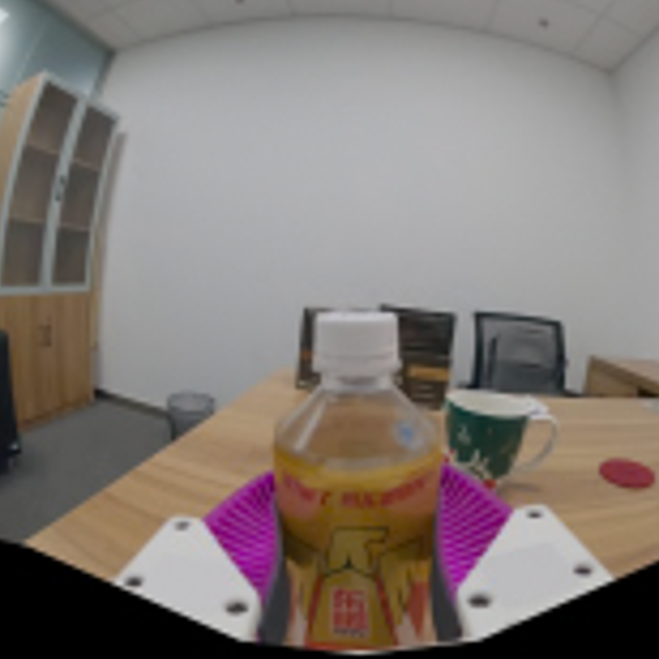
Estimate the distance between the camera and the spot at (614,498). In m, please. 0.28
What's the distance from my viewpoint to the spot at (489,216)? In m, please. 1.74
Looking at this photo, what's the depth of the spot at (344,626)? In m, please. 0.10
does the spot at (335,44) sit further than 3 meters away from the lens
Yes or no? no
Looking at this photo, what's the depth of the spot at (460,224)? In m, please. 1.77
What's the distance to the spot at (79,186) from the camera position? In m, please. 1.66
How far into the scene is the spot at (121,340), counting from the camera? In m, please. 2.11
